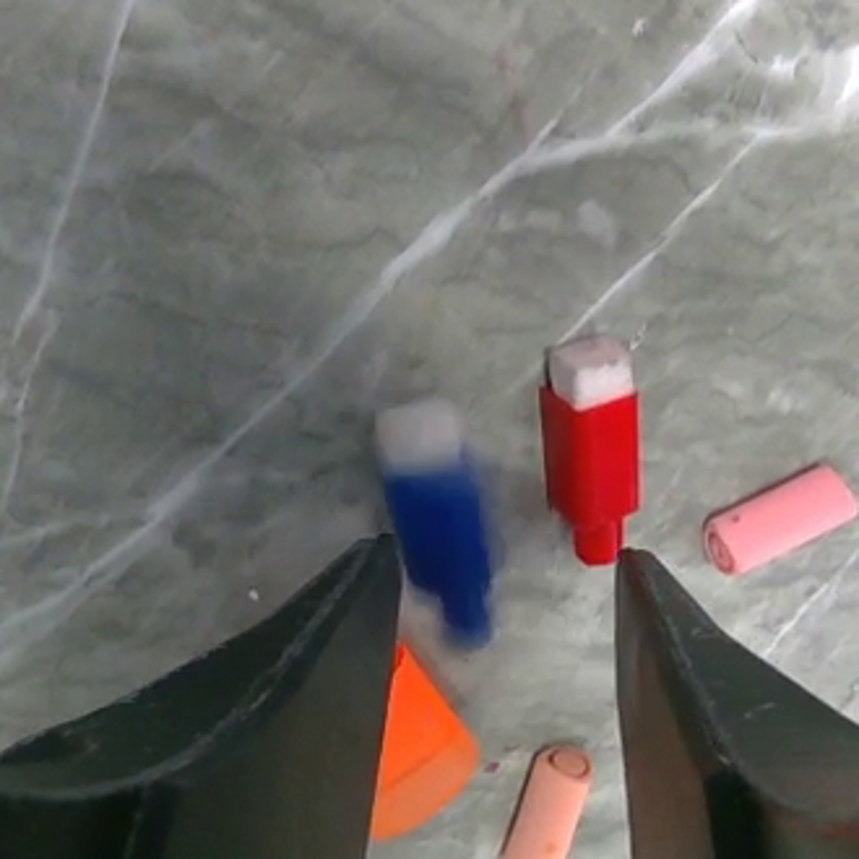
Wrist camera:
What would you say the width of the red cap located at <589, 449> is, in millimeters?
17 mm

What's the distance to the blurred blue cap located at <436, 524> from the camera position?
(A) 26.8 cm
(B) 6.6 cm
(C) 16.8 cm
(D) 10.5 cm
(C) 16.8 cm

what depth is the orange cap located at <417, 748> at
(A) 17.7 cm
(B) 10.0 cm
(A) 17.7 cm

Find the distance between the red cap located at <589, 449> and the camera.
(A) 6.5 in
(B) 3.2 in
(A) 6.5 in

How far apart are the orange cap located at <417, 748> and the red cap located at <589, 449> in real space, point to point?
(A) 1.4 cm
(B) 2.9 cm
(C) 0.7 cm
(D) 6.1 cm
(D) 6.1 cm

